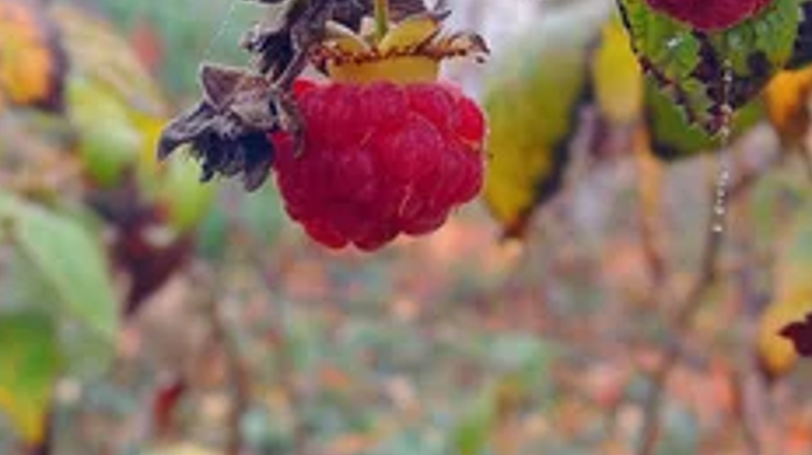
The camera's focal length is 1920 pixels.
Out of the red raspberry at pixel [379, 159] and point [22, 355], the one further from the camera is point [22, 355].
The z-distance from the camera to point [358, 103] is 16.6 cm.
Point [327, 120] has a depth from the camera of 16.5 cm.
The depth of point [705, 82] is 16.7 cm.
